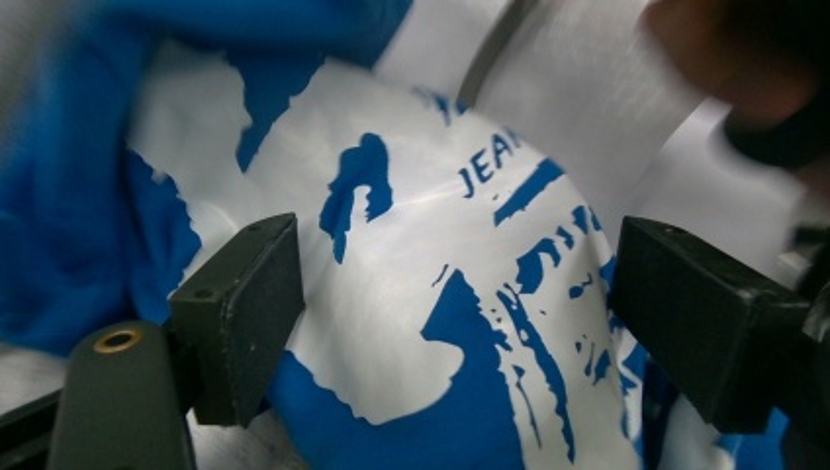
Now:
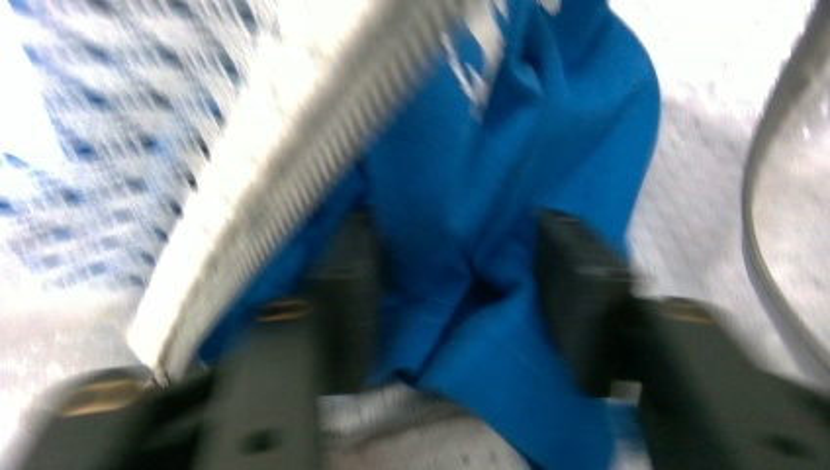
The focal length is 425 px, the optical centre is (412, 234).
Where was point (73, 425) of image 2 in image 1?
on the gripper
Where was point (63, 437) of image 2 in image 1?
on the gripper
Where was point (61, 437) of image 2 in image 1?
on the gripper
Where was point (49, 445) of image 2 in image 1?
on the gripper
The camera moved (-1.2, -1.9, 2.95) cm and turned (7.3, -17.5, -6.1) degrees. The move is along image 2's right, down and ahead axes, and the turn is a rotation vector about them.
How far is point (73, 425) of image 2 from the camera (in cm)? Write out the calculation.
Match in image 1: it moves with the camera, so can't triangulate
Estimated depth ≈ 5.3 cm
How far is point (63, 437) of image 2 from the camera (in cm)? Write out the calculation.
Match in image 1: it moves with the camera, so can't triangulate
Estimated depth ≈ 5.2 cm
